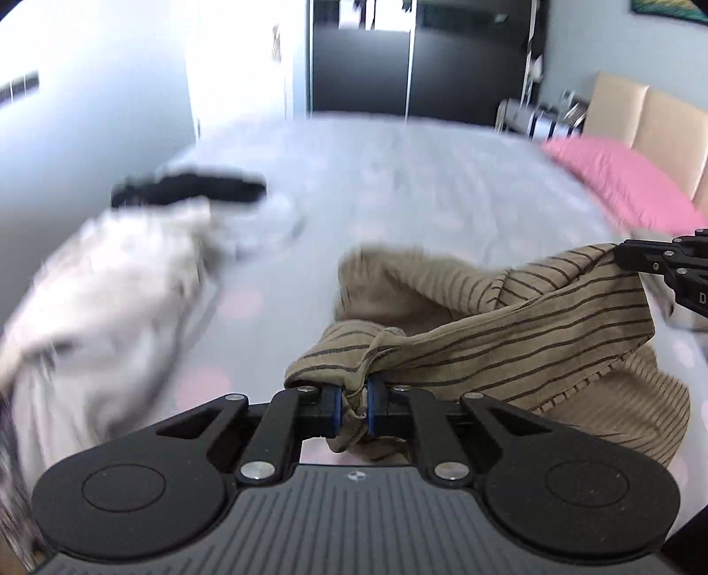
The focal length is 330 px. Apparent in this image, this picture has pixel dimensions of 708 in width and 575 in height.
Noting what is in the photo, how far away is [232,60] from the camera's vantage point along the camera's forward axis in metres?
1.807

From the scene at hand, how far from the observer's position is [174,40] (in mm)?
1472

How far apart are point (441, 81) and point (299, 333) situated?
228.5cm

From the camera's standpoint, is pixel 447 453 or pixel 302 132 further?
pixel 302 132

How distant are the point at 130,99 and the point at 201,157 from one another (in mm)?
1047

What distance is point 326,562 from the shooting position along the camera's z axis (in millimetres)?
38

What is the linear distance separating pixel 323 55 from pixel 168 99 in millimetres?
1120

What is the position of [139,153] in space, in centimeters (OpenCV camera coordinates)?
(-133.9, -85.1, 153.9)

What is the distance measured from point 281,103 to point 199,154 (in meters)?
1.368

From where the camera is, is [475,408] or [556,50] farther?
[556,50]

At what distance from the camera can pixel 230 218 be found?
53.6cm

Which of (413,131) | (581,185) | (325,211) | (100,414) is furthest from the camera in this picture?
(413,131)

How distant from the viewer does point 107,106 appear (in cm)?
113.7

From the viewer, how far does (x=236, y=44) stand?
1.718 meters

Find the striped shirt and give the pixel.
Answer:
(508, 327)

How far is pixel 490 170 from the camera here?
38.25 inches

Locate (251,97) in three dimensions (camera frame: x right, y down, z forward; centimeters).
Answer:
(-79.7, -144.2, 201.5)

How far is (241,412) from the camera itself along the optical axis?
0.282 feet
